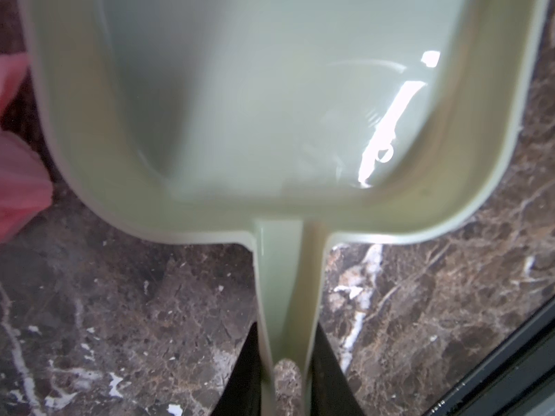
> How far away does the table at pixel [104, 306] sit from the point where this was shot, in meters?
0.116 m
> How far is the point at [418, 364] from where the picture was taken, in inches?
5.2 in
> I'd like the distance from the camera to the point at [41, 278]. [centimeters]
11.0 cm
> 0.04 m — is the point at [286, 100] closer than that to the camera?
no
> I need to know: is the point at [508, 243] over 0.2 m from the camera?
no
